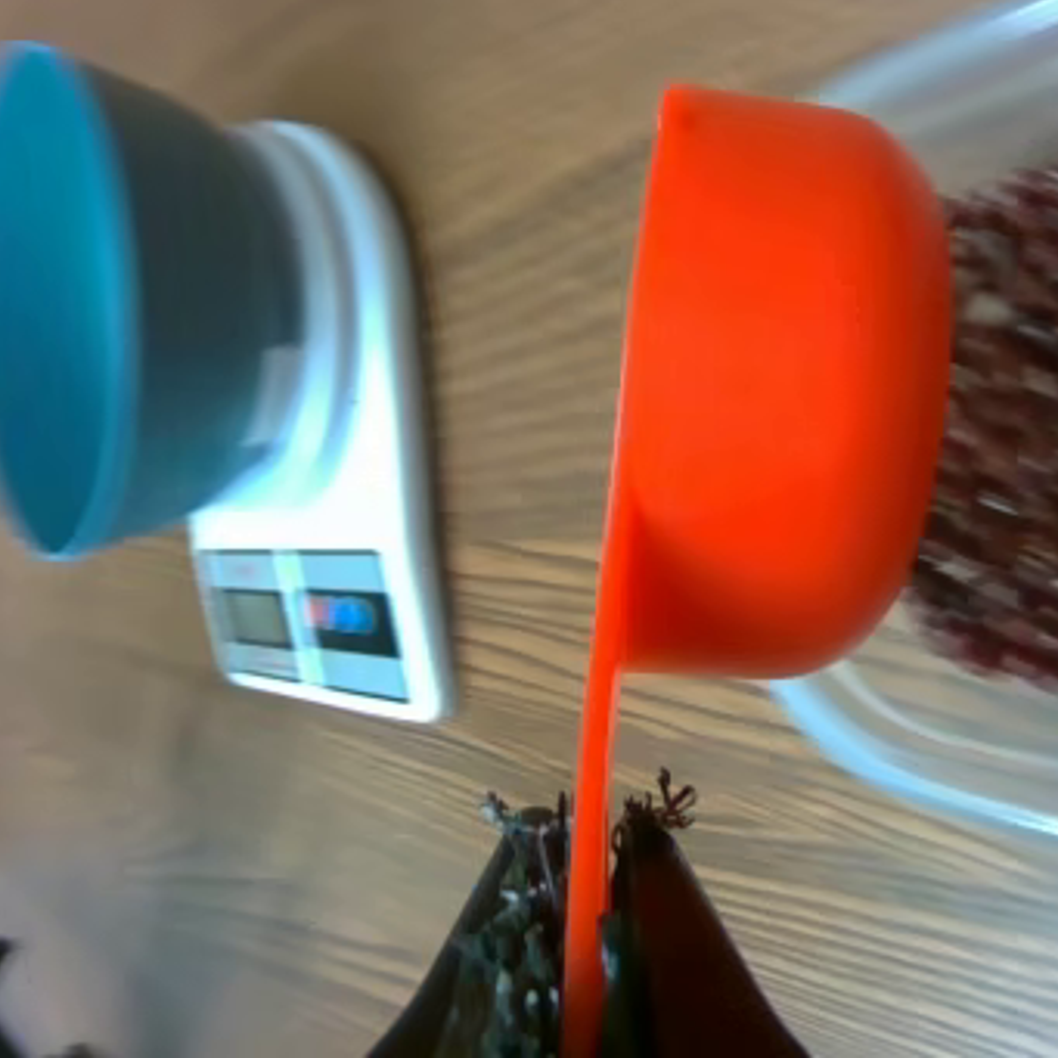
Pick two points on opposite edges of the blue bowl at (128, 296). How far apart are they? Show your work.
Actual size ≈ 13.6 cm
Opposite edges: (110, 77), (148, 531)
Apparent size = √((148 - 110)² + (531 - 77)²) = 456 px
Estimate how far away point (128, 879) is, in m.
0.595
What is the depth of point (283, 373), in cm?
32.5
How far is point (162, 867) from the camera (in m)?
0.555
